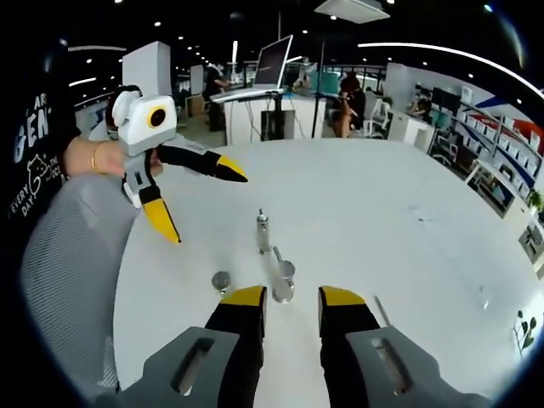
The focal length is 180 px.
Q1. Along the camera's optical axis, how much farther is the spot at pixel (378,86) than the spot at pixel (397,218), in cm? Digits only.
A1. 368.6

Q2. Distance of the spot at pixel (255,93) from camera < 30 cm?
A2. no

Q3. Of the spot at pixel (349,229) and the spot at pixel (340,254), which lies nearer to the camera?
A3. spot at pixel (340,254)

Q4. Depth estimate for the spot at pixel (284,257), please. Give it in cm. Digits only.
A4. 24.4

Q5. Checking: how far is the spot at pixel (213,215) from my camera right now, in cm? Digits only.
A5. 30.2

